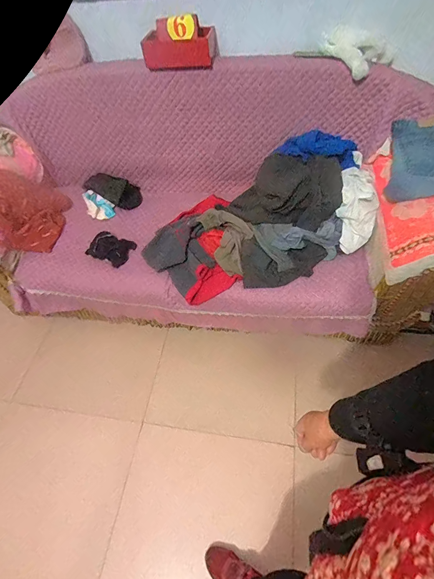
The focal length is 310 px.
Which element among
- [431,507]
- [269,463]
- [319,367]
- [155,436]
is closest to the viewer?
[431,507]

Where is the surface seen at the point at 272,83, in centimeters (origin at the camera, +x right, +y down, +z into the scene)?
(20.7, -77.1, 117.4)

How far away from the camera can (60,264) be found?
1328mm

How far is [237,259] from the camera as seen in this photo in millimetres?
1183

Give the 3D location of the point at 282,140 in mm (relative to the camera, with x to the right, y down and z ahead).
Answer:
(268, -611, 1288)

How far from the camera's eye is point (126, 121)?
1344mm

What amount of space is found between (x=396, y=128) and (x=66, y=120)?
1329 mm

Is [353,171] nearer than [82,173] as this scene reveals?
Yes

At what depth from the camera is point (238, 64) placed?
1.149 m

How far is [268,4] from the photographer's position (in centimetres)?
107.7

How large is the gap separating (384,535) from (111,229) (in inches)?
56.02

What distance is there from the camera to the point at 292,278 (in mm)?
1182

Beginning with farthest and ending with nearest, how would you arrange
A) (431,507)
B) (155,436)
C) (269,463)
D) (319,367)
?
(319,367) > (155,436) > (269,463) > (431,507)

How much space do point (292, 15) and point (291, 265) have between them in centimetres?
86.2

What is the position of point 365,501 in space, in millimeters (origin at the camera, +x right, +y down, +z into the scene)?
(166, 237, 351)

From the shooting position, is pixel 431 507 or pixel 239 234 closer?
pixel 431 507

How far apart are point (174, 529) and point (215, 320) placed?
74.5cm

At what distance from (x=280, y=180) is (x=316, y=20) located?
541 millimetres

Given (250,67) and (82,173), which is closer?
(250,67)

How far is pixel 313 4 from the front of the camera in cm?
103.1

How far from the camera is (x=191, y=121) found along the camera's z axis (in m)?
1.299

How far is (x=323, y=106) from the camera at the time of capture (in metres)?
1.183

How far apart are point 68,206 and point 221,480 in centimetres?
135.1
